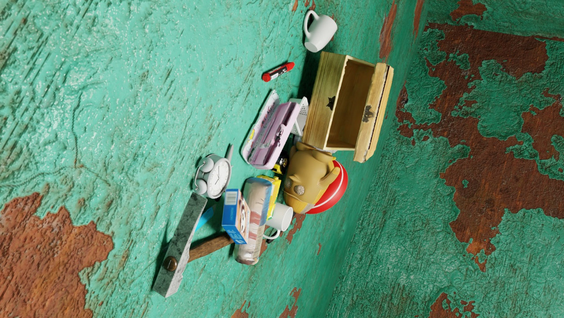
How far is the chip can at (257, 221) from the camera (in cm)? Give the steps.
Edges: (259, 178), (244, 264)
True size across the line of sight ≈ 23.5 cm
Apparent size = √((259 - 244)² + (264 - 178)²) = 87 px
Focal length ≈ 400 px
Distance = focal length · true size / apparent size = 400 · 23.5 / 87 = 108.0 cm
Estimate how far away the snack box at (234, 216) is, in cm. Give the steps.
Edges: (238, 189), (234, 241)
True size across the line of sight ≈ 12.3 cm
Apparent size = √((238 - 234)² + (241 - 189)²) = 52 px
Distance = focal length · true size / apparent size = 400 · 12.3 / 52 = 94.6 cm
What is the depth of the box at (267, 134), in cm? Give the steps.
Edges: (291, 101), (256, 168)
True size across the line of sight ≈ 19.3 cm
Apparent size = √((291 - 256)² + (168 - 101)²) = 76 px
Distance = focal length · true size / apparent size = 400 · 19.3 / 76 = 101.6 cm
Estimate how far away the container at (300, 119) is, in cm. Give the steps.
Edges: (298, 98), (300, 137)
True size across the line of sight ≈ 11.7 cm
Apparent size = √((300 - 298)² + (137 - 98)²) = 39 px
Distance = focal length · true size / apparent size = 400 · 11.7 / 39 = 120.0 cm
